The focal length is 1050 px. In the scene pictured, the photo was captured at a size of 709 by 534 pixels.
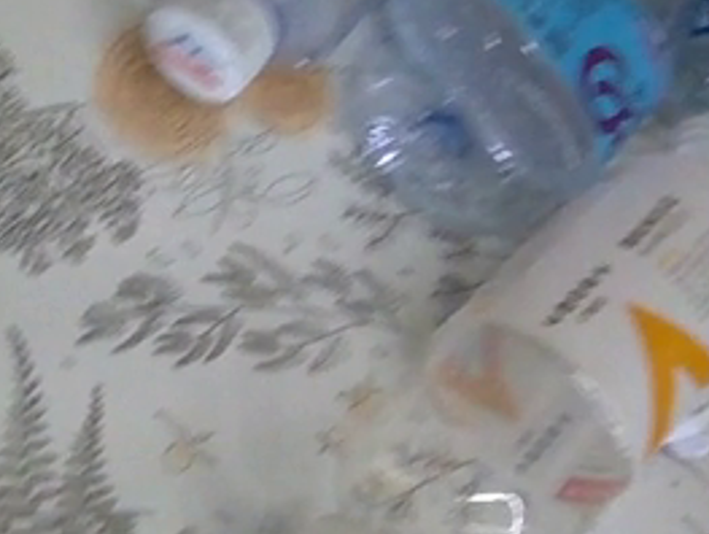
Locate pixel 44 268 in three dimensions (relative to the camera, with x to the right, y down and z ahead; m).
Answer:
(-0.082, 0.000, 0.270)

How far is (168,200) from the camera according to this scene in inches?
11.57

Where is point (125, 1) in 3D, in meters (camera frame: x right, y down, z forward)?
(-0.066, -0.076, 0.294)

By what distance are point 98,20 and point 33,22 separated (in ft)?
0.064

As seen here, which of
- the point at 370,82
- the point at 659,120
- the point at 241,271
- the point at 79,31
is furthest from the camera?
the point at 659,120

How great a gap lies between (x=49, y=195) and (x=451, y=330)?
0.401ft

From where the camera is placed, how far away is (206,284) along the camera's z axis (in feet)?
0.976

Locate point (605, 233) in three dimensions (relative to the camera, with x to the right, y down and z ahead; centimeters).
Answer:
(7.0, -1.0, 31.8)

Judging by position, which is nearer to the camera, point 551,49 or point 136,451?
point 136,451

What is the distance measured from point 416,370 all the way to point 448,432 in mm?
32

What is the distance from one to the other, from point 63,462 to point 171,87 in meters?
0.110

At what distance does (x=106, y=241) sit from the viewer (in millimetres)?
281

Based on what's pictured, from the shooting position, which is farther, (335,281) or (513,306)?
(335,281)

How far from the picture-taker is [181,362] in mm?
290

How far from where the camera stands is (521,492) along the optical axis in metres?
0.288

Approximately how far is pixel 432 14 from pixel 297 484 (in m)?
0.142

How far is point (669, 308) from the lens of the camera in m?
0.306

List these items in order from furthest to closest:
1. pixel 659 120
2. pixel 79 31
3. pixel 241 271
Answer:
pixel 659 120
pixel 241 271
pixel 79 31

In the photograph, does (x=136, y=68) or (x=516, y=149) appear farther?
(x=516, y=149)

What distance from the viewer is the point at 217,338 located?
0.976 ft

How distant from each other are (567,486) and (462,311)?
0.056 metres

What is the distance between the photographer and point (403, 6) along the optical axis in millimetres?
316

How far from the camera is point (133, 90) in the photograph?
292 mm
